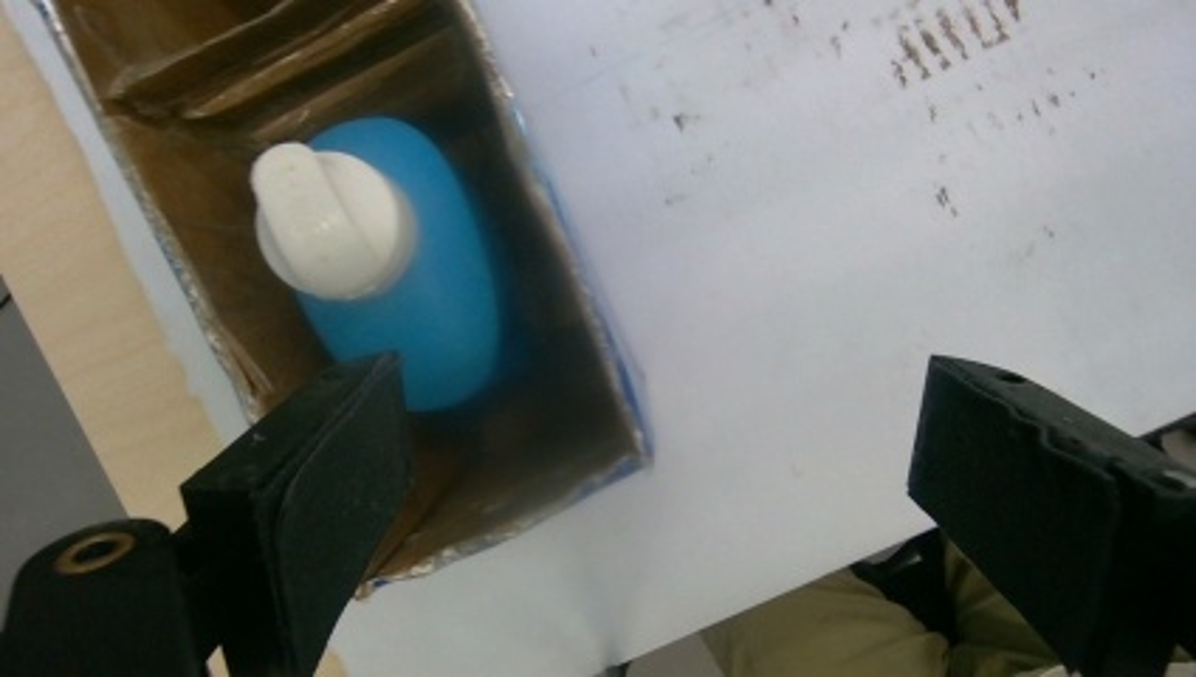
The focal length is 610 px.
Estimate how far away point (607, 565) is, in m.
0.339
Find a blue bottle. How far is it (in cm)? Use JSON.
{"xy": [413, 300], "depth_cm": 15.6}
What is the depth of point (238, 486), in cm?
6.1
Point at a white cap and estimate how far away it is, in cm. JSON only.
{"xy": [331, 215], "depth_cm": 12.9}
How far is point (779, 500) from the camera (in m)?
0.335
